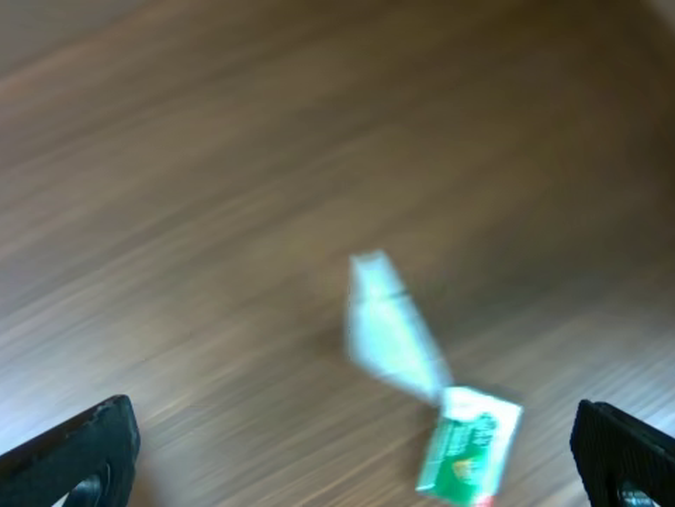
The distance from the camera to the surface at [360, 93] comes out to 47 centimetres.
The distance from the camera to the surface at [333, 224] is 44 centimetres.
The range from the camera to the surface at [557, 204] is 43 centimetres.
The surface at [378, 459] lies at roughly 39 centimetres from the camera.
By my estimate, the surface at [204, 448] is 40 centimetres from the camera.
From where the picture was taken, the surface at [671, 126] is about 45 centimetres away.
